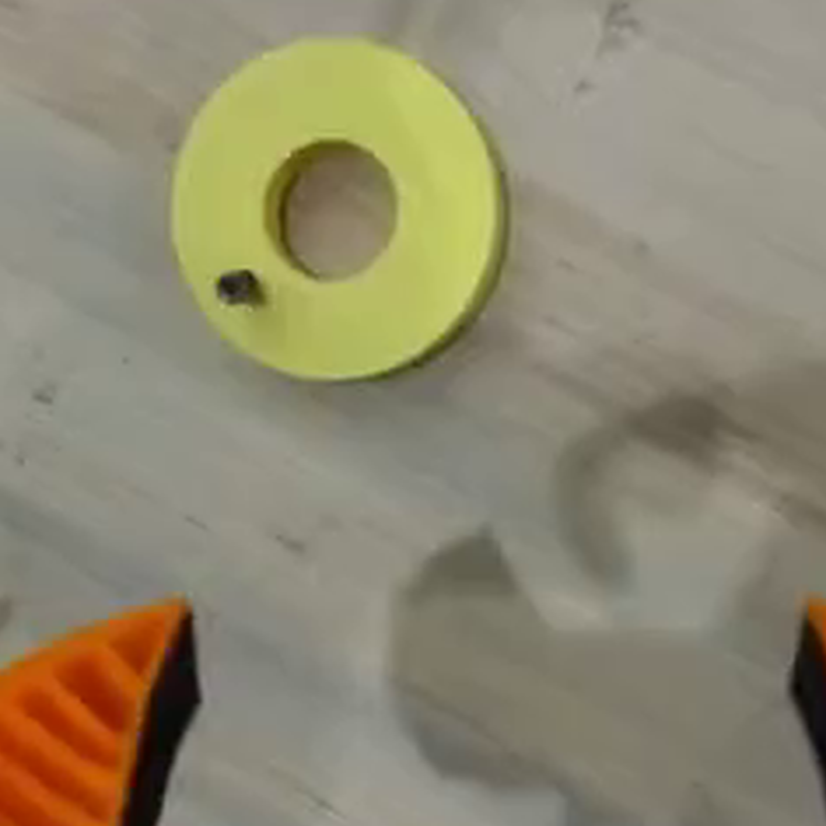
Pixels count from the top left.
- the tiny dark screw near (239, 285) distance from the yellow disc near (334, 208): 0.04 meters
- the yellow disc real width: 0.09 meters
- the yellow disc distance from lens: 0.35 meters
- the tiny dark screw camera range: 0.34 meters
